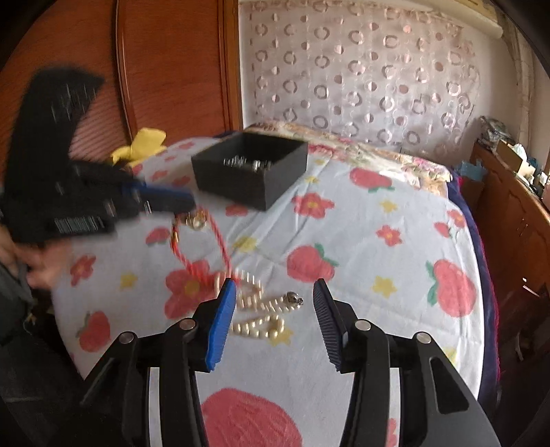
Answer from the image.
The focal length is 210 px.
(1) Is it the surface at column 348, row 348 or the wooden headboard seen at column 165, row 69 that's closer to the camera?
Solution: the surface at column 348, row 348
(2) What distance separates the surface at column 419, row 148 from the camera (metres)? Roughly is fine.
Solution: around 1.54 m
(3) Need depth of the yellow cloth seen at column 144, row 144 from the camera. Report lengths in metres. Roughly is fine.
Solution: around 0.63 m
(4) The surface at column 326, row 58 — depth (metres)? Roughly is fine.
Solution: around 1.42 m
